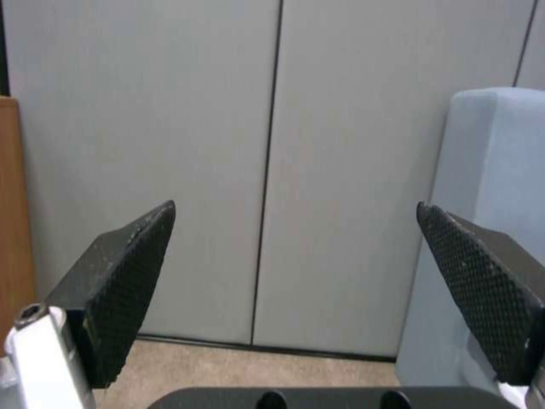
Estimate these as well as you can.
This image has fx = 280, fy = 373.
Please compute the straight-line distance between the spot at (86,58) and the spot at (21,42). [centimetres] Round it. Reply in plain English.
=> Measured in 3D, the distance from the spot at (86,58) to the spot at (21,42) is 12 centimetres.
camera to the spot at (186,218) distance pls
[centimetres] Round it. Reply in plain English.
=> The spot at (186,218) sits 60 centimetres from the camera.
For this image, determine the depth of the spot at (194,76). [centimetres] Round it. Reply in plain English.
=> Relative to the camera, the spot at (194,76) sits at a depth of 54 centimetres.
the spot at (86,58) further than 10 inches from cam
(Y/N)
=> Y
